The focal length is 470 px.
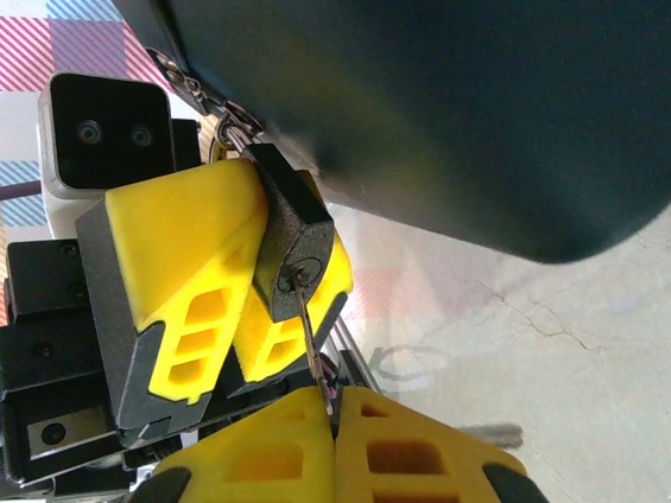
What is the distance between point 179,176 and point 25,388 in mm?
79

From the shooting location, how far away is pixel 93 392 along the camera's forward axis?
13.7 cm

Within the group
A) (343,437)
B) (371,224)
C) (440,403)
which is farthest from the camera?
(371,224)

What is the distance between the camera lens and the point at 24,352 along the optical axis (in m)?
0.129

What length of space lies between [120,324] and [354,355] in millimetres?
397

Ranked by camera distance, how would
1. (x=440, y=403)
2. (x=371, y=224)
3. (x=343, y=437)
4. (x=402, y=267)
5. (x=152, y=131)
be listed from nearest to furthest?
(x=343, y=437) < (x=152, y=131) < (x=440, y=403) < (x=402, y=267) < (x=371, y=224)

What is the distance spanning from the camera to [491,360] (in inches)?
8.81

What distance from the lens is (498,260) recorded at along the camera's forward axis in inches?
8.39

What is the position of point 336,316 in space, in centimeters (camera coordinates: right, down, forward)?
(0.0, 1.9, 13.5)

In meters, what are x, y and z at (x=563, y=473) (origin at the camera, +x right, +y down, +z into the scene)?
(0.085, 0.083, 0.177)

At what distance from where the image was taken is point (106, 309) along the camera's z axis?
0.110 m

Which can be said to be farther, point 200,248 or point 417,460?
point 200,248

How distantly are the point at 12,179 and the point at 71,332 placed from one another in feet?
1.937

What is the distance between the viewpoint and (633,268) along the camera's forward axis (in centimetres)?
14.1

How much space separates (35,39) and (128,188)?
24.31 inches

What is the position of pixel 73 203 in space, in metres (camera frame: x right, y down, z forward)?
(-0.092, -0.017, 0.160)

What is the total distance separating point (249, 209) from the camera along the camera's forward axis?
0.096 metres

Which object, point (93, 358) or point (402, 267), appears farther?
point (402, 267)

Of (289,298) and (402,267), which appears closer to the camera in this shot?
(289,298)

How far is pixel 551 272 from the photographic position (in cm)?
17.7

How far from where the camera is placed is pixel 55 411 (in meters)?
0.131

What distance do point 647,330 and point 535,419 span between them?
0.073 metres

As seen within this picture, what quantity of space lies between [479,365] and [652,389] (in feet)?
0.336
